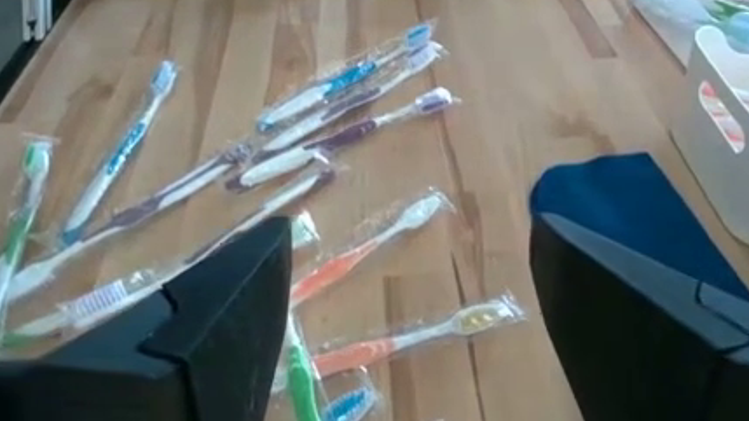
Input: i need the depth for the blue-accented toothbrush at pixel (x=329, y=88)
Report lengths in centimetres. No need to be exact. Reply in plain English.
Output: The camera is separated from the blue-accented toothbrush at pixel (x=329, y=88) by 48cm.
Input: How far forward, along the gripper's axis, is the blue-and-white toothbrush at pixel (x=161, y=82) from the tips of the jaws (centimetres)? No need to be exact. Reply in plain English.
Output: Along the gripper's pointing direction, the blue-and-white toothbrush at pixel (x=161, y=82) lies ahead of the fingertips by 37cm.
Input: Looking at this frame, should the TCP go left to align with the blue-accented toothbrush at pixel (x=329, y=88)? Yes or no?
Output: yes
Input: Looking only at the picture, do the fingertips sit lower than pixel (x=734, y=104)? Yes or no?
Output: Yes.
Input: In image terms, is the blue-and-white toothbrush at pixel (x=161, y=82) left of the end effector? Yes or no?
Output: yes
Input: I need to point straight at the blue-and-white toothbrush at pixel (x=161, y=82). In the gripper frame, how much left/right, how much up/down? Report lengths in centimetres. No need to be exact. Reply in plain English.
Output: The sideways and vertical offset from the gripper's axis to the blue-and-white toothbrush at pixel (x=161, y=82) is 19cm left and 6cm down.
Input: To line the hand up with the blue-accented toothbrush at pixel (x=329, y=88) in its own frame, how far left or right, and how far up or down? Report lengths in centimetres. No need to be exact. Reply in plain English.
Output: To line the gripper up with the blue-accented toothbrush at pixel (x=329, y=88) in its own frame, it should move 5cm left and 7cm down.
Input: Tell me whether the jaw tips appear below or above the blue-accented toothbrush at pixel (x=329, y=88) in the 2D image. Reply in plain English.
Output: The jaw tips appear below the blue-accented toothbrush at pixel (x=329, y=88) in the 2D image.
